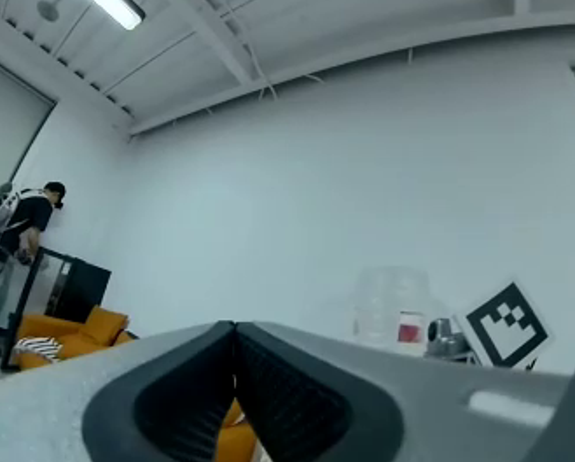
Which is the more faraway one, the surface at (177, 4) or the surface at (51, 282)?
the surface at (51, 282)
Is the surface at (88, 146) nearer the camera than the surface at (436, 212), or is it the reverse?
the surface at (436, 212)
Could you estimate how far the surface at (90, 170) is from the camera? I need it in meters.
2.48 m
What's the z-distance of the surface at (263, 130) from the camera? I need it in meters.
1.95 m
Range to the surface at (159, 245)? I need it in meters.
2.01 m
Checking: how far is the surface at (436, 212) from the surface at (159, 245)? I need it in meters.
1.93 m
